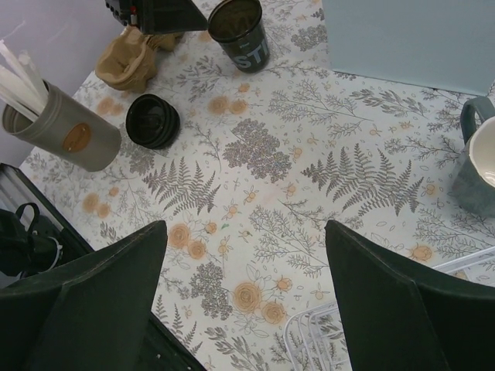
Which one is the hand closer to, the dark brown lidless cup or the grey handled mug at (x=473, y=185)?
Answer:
The grey handled mug
